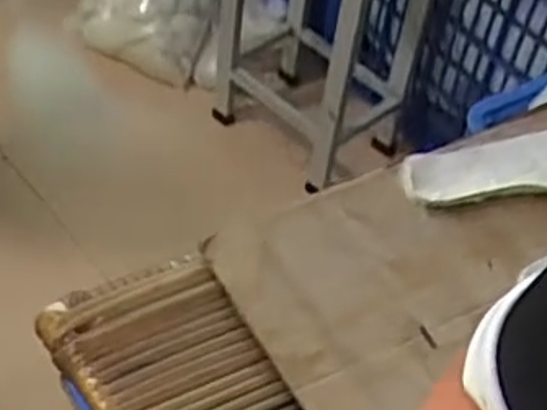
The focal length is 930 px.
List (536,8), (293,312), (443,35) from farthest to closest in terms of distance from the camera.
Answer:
(443,35), (536,8), (293,312)

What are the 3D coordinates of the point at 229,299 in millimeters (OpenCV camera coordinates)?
(-43, 93, 908)

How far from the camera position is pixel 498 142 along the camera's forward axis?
104.8 centimetres

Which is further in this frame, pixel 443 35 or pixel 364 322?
pixel 443 35

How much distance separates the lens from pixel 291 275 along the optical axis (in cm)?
94.1

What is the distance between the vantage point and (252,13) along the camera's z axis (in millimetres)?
2027

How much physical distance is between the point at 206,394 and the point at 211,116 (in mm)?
1147

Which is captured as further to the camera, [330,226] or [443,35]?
[443,35]

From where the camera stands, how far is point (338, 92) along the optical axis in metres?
1.628

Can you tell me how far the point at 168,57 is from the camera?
2.035 m

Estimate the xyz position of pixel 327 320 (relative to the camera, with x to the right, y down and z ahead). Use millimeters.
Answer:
(53, 115, 923)

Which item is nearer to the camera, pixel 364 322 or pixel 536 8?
pixel 364 322

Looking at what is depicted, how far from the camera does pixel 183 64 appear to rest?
188.7 centimetres

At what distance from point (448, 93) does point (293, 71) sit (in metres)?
0.358

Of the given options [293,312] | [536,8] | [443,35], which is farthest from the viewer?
[443,35]

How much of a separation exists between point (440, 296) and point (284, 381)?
188mm

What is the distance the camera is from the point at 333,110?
1.660 meters

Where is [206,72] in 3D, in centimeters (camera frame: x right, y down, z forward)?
(-13.6, -26.2, 187.9)

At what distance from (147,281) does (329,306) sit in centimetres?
18.2

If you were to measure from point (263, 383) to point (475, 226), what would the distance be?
0.290 m

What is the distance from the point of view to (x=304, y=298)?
0.930 m

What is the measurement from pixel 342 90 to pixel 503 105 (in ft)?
1.759

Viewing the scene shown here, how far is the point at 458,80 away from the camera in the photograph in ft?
5.727
